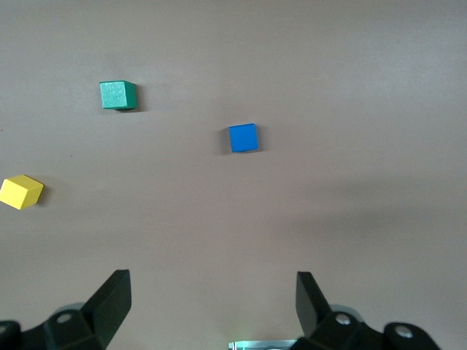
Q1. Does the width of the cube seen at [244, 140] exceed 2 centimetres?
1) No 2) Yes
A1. 2

